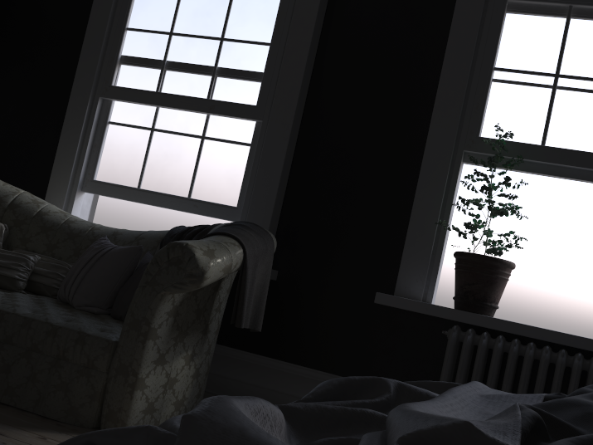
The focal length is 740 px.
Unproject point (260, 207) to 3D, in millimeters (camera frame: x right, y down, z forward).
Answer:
(-246, -103, 5001)

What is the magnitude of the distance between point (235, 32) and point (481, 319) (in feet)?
8.79

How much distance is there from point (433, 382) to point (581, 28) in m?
3.32

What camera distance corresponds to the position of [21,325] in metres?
3.67

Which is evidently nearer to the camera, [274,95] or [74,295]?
[74,295]

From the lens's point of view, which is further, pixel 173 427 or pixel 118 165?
pixel 118 165

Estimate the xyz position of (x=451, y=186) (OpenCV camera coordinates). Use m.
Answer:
(0.98, -0.23, 4.59)

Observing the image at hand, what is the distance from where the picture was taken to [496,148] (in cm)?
454

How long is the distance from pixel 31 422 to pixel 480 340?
2.39 meters

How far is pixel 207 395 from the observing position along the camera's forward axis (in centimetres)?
491

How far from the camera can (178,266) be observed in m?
3.40

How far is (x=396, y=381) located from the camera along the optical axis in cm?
166

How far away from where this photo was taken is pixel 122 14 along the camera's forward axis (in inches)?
223

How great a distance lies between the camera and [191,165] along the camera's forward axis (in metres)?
5.36

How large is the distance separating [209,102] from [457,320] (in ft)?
7.71

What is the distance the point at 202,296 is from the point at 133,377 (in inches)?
22.0

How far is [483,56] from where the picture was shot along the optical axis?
4651 millimetres

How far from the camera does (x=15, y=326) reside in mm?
3676

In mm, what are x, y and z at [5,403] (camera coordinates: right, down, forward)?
(-1402, 875, 3595)

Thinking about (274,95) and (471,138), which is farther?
(274,95)

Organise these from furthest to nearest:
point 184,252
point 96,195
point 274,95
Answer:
point 96,195 > point 274,95 > point 184,252

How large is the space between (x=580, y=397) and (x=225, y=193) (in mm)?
3882

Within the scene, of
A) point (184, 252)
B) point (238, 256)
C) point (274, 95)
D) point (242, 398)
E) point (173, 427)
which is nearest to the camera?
point (242, 398)
